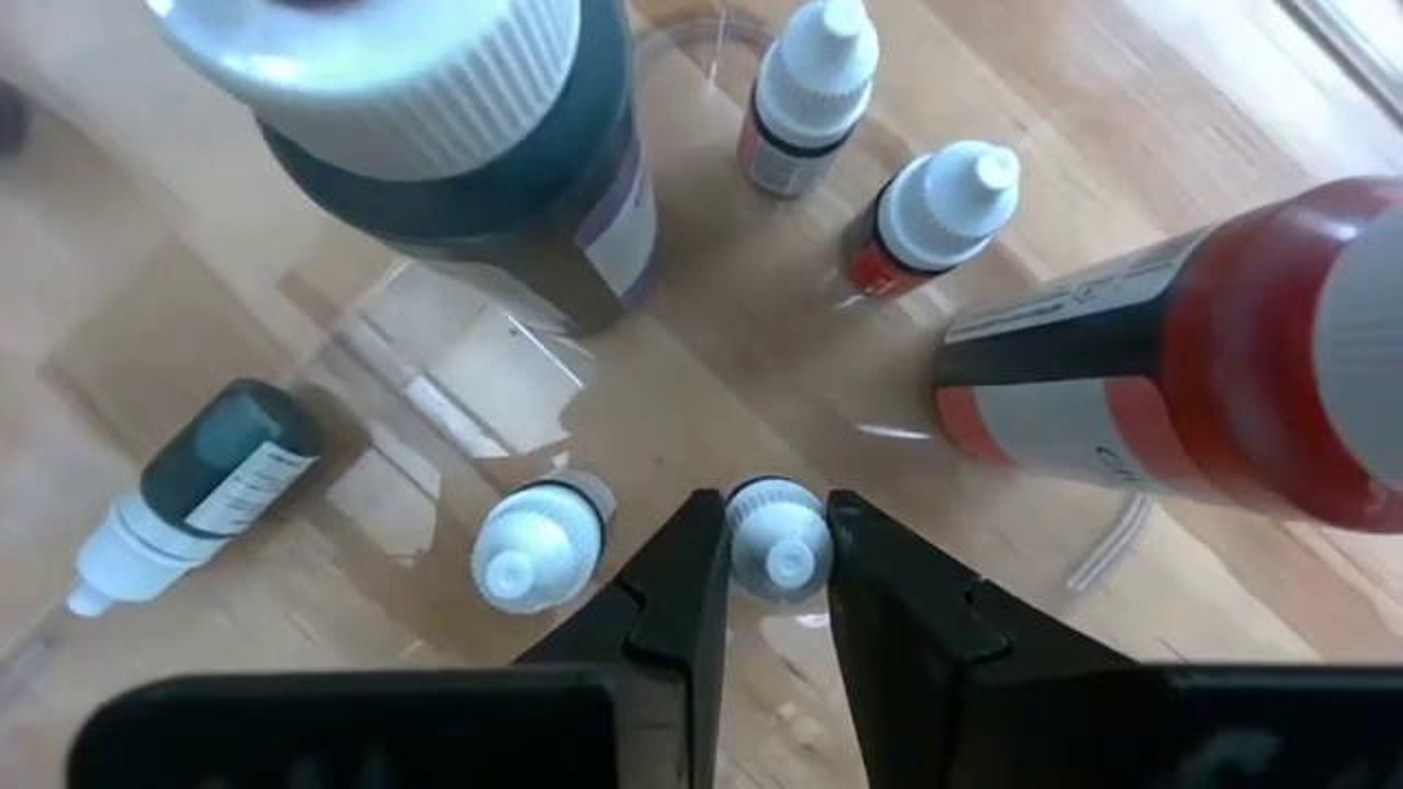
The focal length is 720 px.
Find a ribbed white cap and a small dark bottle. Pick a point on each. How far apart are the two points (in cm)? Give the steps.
Ribbed white cap: pixel (450, 119), depth ≈ 5.1 cm
Small dark bottle: pixel (187, 487), depth ≈ 12.1 cm
Difference across the image ≈ 8.0 cm
Depth difference = 12.1 − 5.1 = 7.0 cm
Straight-line distance = √(difference across the image² + depth difference²) = √(8.0² + 7.0²) = 10.6 cm
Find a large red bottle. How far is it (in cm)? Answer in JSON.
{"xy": [1228, 353], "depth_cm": 6.8}
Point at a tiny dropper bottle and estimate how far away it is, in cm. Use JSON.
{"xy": [779, 540], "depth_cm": 9.7}
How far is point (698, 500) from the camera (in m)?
0.102
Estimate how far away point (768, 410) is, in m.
0.148
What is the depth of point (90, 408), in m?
0.142
